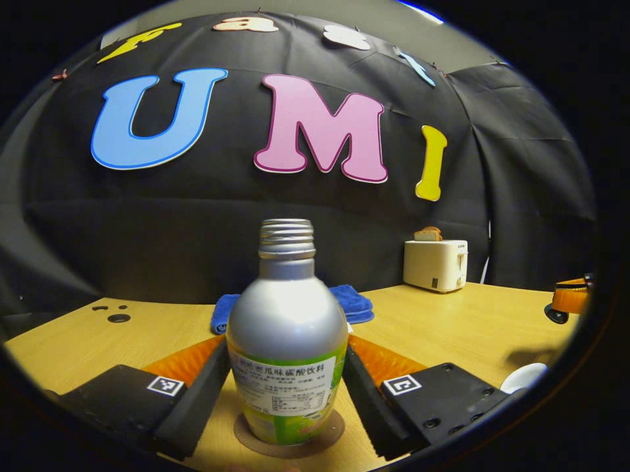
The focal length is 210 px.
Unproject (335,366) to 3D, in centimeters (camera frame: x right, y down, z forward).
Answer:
(1.4, 7.8, 9.2)

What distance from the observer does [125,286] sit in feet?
1.113

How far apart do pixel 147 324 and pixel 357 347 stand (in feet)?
1.313

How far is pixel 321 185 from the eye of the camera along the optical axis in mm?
471

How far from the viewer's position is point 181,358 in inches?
3.29

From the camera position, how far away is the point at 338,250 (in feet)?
1.695

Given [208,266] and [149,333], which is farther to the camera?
[208,266]

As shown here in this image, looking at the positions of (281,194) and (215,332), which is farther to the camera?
(281,194)

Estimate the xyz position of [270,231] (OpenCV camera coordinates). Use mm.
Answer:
(-21, -3, 99)

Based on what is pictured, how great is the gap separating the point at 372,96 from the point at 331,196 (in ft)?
1.321

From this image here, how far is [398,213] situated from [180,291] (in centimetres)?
62.3

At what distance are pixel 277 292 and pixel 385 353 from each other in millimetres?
84

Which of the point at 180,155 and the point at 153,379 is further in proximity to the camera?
the point at 180,155

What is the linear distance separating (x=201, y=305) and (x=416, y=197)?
68.9cm

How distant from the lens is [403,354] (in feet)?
0.797

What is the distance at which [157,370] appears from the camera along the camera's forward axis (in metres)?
0.064

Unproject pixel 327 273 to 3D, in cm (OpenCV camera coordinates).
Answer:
(3.4, 10.7, 51.7)

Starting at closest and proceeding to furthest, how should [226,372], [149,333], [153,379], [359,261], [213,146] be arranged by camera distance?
[153,379]
[226,372]
[149,333]
[213,146]
[359,261]

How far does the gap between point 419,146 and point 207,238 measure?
0.693m

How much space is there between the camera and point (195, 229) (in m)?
0.385

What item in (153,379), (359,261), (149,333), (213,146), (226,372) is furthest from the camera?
(359,261)

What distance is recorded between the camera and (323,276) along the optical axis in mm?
516

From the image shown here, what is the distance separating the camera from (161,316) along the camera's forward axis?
32.1cm
